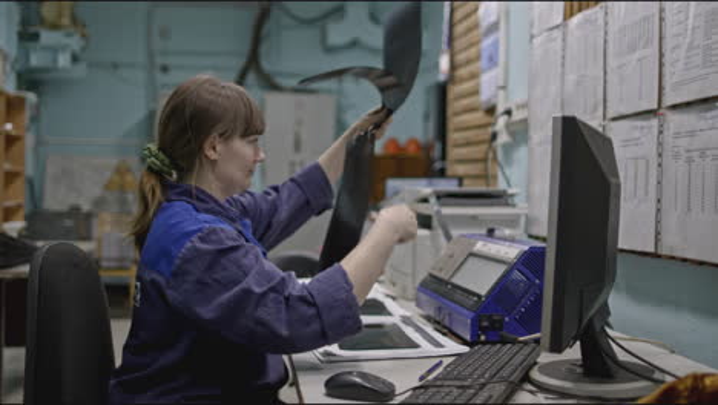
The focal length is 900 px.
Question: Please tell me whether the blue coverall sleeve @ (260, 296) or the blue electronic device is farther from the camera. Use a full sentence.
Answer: Comparing the blue coverall sleeve @ (260, 296) with the blue electronic device, the object at greater depth is the blue electronic device.

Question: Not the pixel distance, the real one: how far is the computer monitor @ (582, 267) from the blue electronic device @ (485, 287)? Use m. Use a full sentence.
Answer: Taking depth into account, the computer monitor @ (582, 267) and the blue electronic device @ (485, 287) are 0.41 metres apart.

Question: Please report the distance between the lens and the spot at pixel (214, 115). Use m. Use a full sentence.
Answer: Looking through the camera, the spot at pixel (214, 115) is about 1.52 metres away.

